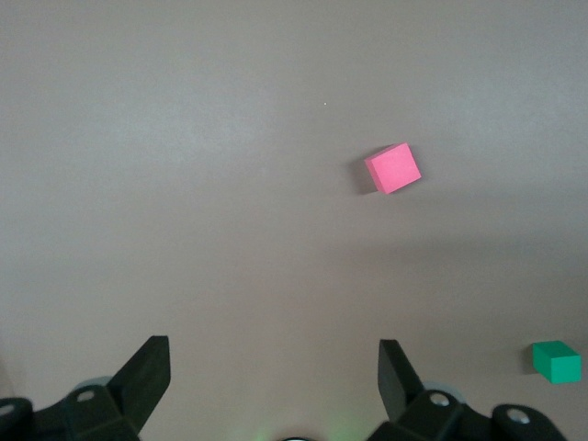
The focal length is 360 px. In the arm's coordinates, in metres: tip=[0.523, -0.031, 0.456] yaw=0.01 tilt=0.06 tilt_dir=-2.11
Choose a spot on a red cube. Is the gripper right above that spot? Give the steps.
Red cube: pixel (393, 169)
Where the gripper would land: (300, 222)
Gap right in the image ≈ 0.146 m
Gap up in the image ≈ 0.088 m
Image right, in the arm's axes = (cos(yaw), sin(yaw)) = (cos(0.01), sin(0.01)) = (1.000, 0.010)
Image up, in the arm's axes = (-sin(yaw), cos(yaw)) = (-0.010, 1.000)
Move = gap right · image right + gap up · image up = 0.146 · (1.000, 0.010) + 0.088 · (-0.010, 1.000) = (0.145, 0.089) m
Target = tip + move = (0.523, -0.031) + (0.145, 0.089) = (0.668, 0.058) m
Distance to move = √(0.145² + 0.089²) = 0.170 m
Lined up (within 0.02 m)? 0.170 ≥ 0.02, so no
